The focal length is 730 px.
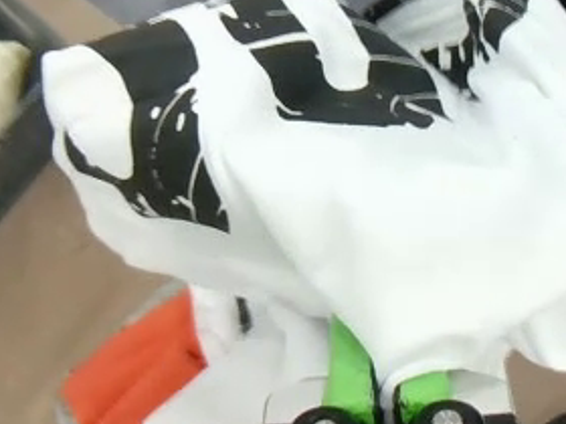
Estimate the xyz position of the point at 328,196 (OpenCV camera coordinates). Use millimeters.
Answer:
(8, -3, 136)

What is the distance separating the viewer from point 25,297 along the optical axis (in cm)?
68.0

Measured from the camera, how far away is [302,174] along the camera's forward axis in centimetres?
13.9

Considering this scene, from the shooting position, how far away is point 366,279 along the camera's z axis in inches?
5.15

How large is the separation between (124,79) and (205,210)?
0.113 feet

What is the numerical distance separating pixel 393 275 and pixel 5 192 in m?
0.608

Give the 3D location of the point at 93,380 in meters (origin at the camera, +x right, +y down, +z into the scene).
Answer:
(-0.160, 0.140, 0.591)

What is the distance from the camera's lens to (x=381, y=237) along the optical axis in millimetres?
132

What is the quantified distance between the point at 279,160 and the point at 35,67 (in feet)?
2.135

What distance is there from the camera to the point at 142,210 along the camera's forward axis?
16.2cm

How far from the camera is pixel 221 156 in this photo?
14.7cm

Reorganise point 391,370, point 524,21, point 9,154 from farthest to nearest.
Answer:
point 9,154
point 524,21
point 391,370

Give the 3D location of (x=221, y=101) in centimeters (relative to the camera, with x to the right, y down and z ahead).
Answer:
(-1.3, -2.3, 15.2)

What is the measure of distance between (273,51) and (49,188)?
59.6 centimetres

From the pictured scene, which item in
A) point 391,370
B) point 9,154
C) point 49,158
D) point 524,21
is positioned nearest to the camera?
point 391,370

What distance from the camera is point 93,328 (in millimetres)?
673

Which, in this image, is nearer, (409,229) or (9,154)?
(409,229)

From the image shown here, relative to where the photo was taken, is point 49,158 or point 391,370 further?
point 49,158

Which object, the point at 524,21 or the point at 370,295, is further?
the point at 524,21

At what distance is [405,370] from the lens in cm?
12.5

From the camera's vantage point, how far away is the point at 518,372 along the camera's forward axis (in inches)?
25.86

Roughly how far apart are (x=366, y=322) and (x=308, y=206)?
0.024m
